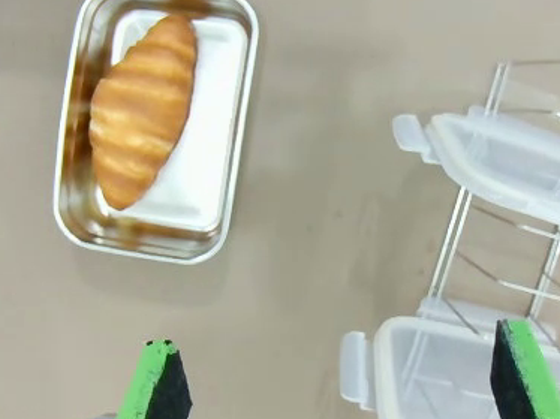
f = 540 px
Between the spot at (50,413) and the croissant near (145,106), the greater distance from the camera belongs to the spot at (50,413).
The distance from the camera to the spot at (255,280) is forty-three centimetres.
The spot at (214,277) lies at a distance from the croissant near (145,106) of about fifteen centimetres.
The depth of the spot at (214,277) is forty-three centimetres.
